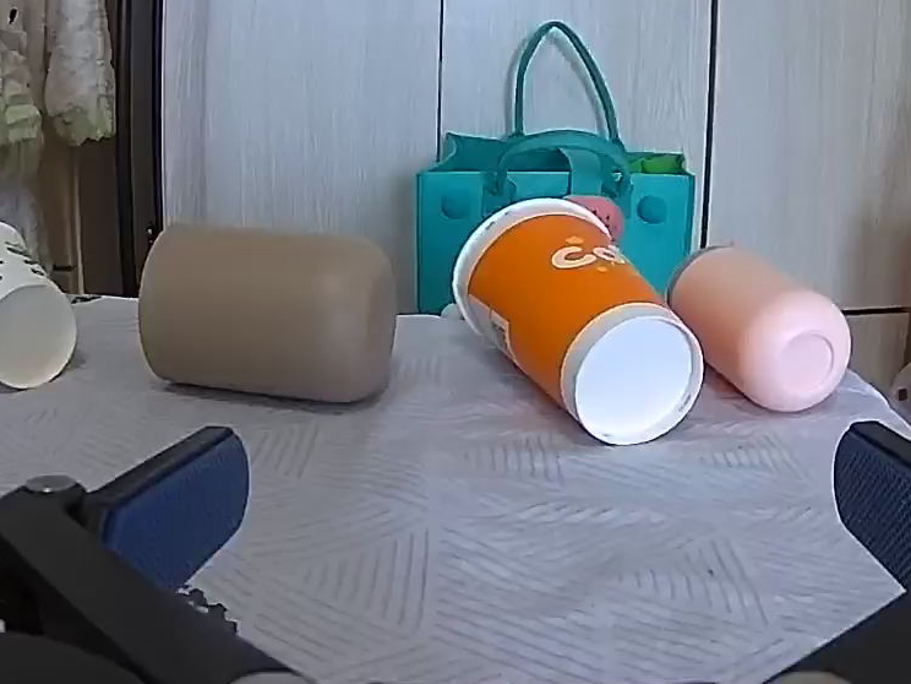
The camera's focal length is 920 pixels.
1. Scanning the image column by column from left to right, which do you reach first, the orange cup near (543, 282) or the pink cup near (774, 337)?
the orange cup
2. Would the pink cup near (774, 337) have to shift right in the image to move horizontally toward the orange cup near (543, 282)?
no
